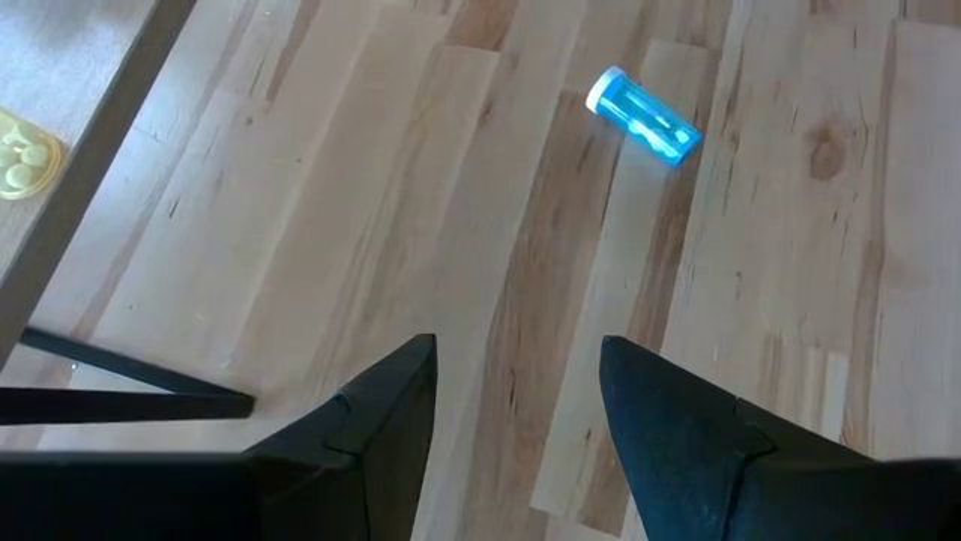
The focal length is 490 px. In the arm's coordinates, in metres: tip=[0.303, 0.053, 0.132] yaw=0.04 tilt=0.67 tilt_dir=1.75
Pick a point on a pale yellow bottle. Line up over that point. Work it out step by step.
Pale yellow bottle: at (32, 155)
Going straight down, the gripper lands at: (535, 401)
Offset right in the picture ≈ -0.143 m
Offset up in the picture ≈ 0.061 m
Picture right, in the arm's axes = (cos(yaw), sin(yaw)) = (cos(0.04), sin(0.04)) = (0.999, 0.040)
Picture up, in the arm's axes = (-sin(yaw), cos(yaw)) = (-0.040, 0.999)
Move = offset right × picture right + offset up × picture up = -0.143 × (0.999, 0.040) + 0.061 × (-0.040, 0.999) = (-0.145, 0.055) m
New position = tip + move = (0.303, 0.053) + (-0.145, 0.055) = (0.158, 0.108) m
Length of the move = √((-0.145)² + 0.055²) = 0.155 m
Lined up to begin with (within 0.02 m)? 0.155 ≥ 0.02, so no
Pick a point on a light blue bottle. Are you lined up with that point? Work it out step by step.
Light blue bottle: at (622, 102)
Going straight down, the gripper lands at: (535, 401)
Offset right in the picture ≈ 0.053 m
Offset up in the picture ≈ 0.159 m
Picture right, in the arm's axes = (cos(yaw), sin(yaw)) = (cos(0.04), sin(0.04)) = (0.999, 0.040)
Picture up, in the arm's axes = (-sin(yaw), cos(yaw)) = (-0.040, 0.999)
Move = offset right × picture right + offset up × picture up = 0.053 × (0.999, 0.040) + 0.159 × (-0.040, 0.999) = (0.047, 0.161) m
New position = tip + move = (0.303, 0.053) + (0.047, 0.161) = (0.350, 0.214) m
Length of the move = √(0.047² + 0.161²) = 0.168 m
Lined up (within 0.02 m)? 0.168 ≥ 0.02, so no
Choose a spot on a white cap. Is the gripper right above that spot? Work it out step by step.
White cap: at (616, 72)
Going straight down, the gripper lands at: (535, 401)
Offset right in the picture ≈ 0.051 m
Offset up in the picture ≈ 0.174 m
Picture right, in the arm's axes = (cos(yaw), sin(yaw)) = (cos(0.04), sin(0.04)) = (0.999, 0.040)
Picture up, in the arm's axes = (-sin(yaw), cos(yaw)) = (-0.040, 0.999)
Move = offset right × picture right + offset up × picture up = 0.051 × (0.999, 0.040) + 0.174 × (-0.040, 0.999) = (0.044, 0.176) m
New position = tip + move = (0.303, 0.053) + (0.044, 0.176) = (0.347, 0.229) m
Length of the move = √(0.044² + 0.176²) = 0.181 m
Lined up (within 0.02 m)? 0.181 ≥ 0.02, so no
